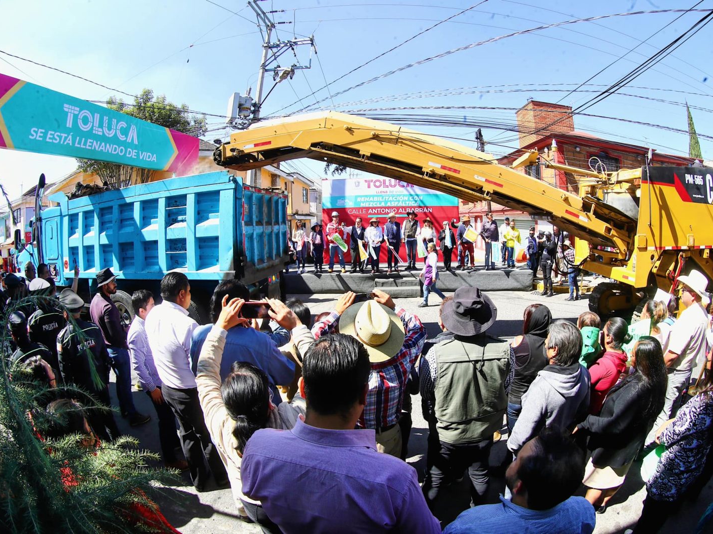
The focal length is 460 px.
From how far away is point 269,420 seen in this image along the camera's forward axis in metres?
2.22

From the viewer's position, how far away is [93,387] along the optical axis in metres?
4.08

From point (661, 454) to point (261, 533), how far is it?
274 cm

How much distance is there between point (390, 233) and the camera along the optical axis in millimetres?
13175

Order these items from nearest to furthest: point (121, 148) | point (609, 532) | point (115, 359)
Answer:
point (609, 532)
point (115, 359)
point (121, 148)

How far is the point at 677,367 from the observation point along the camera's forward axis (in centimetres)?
418

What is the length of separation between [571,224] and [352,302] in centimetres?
595

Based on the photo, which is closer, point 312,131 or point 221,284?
point 221,284

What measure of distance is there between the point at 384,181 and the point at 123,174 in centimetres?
1019

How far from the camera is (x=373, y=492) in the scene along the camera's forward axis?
4.52ft

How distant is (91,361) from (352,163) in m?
5.91

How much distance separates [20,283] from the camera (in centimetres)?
582

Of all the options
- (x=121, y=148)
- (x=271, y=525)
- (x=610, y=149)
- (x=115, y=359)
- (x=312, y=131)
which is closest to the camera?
(x=271, y=525)

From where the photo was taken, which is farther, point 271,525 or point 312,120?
point 312,120

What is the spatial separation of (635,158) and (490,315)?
28.5 meters

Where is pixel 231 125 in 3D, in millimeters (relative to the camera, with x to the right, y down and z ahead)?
(-3907, -4462, 14547)

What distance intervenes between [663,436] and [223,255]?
5.51 m

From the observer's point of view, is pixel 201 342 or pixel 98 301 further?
pixel 98 301

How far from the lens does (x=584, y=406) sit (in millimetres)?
3141

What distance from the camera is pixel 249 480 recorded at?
1574 millimetres

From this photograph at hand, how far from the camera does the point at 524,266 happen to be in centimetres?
1450

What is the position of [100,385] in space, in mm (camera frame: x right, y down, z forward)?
(-989, 458, 1806)

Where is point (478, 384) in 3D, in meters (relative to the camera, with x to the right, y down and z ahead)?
(0.76, 0.73, 2.84)
